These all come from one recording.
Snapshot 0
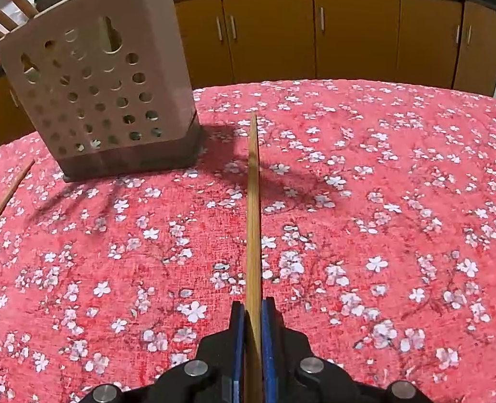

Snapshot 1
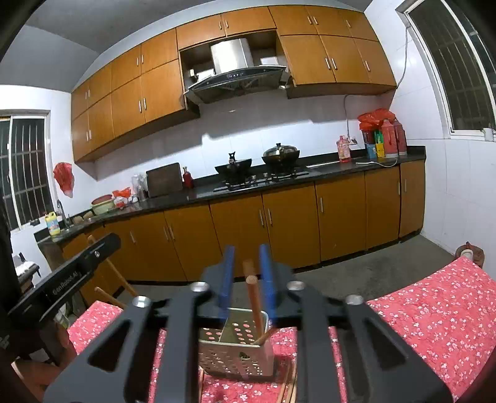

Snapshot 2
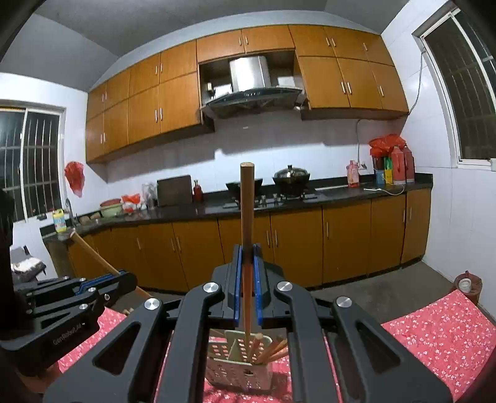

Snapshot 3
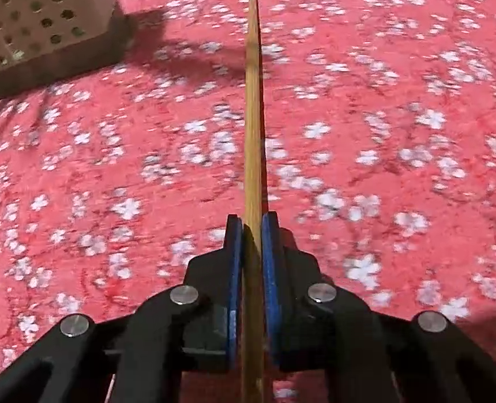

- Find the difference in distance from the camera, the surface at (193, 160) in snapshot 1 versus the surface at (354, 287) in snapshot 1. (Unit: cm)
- 75.1 centimeters
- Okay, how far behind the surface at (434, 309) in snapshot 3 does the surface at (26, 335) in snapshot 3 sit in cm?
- 2.1 centimeters
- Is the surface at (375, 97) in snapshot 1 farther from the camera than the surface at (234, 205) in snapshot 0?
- yes
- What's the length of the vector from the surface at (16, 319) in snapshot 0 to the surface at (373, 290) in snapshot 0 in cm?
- 20.2 centimeters
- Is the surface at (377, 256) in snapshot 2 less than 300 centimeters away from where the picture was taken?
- yes
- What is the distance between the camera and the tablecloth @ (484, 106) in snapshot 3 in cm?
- 14.1 centimeters
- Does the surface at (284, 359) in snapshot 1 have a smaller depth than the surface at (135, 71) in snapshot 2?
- yes
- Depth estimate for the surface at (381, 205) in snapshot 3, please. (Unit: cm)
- 13.1 centimeters
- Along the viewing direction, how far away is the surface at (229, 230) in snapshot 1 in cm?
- 134.8 centimeters
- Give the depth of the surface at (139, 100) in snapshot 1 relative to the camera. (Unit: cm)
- 134.4 centimeters
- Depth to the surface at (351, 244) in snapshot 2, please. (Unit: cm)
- 126.8 centimeters
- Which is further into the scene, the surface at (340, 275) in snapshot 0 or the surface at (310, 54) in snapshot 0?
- the surface at (310, 54) in snapshot 0
